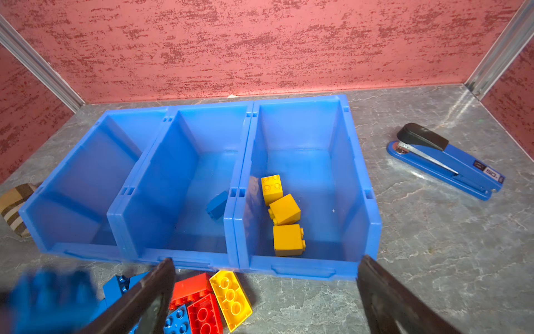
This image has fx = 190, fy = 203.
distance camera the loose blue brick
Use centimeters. 30.7
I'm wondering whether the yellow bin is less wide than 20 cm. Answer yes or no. yes
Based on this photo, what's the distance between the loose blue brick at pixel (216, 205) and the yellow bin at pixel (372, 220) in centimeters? 22.3
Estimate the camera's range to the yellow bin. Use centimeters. 18.6
